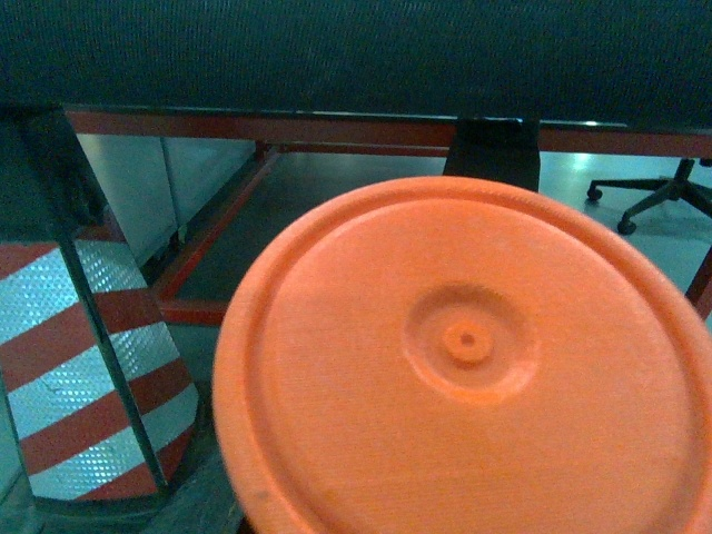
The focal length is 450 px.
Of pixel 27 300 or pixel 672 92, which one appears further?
pixel 27 300

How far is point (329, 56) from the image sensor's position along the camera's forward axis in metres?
0.147

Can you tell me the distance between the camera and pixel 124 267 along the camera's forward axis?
617 mm

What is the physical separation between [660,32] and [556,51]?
1.21 inches

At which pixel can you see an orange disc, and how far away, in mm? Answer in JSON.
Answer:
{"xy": [467, 367], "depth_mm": 75}

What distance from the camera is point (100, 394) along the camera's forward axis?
0.599m

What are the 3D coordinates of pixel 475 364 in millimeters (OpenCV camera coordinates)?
(19, 15, 75)

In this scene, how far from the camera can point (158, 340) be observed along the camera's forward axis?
2.273 ft

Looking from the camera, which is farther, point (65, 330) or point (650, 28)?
point (65, 330)

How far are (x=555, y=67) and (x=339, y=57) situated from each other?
6.9 cm

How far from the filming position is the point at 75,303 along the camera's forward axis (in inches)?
21.21

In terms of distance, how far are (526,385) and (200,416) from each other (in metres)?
0.867

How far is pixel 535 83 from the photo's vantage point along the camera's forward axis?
0.478 ft

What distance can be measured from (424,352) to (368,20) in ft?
0.374

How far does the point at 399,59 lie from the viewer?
0.476ft

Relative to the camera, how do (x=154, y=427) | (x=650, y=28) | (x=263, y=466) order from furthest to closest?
(x=154, y=427) → (x=650, y=28) → (x=263, y=466)

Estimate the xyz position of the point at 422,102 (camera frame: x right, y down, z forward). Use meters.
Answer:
(0.020, -0.060, 0.154)

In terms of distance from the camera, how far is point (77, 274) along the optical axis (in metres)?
0.527
